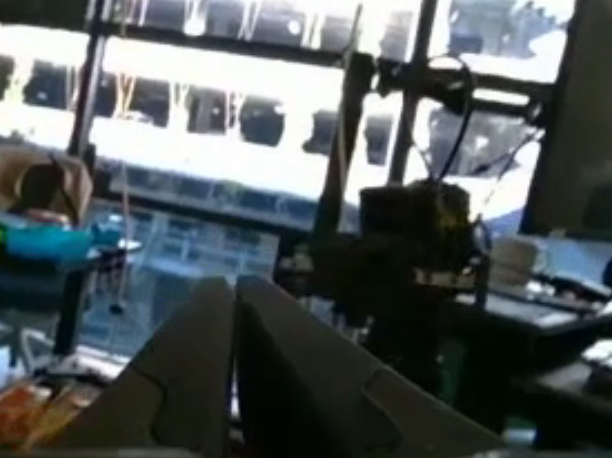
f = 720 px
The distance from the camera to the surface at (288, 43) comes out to 3.45 m.
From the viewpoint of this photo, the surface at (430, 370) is 0.69 m away.
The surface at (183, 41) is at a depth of 3.46 m.
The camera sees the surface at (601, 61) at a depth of 1.09 m.
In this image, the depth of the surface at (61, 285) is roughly 2.67 m.
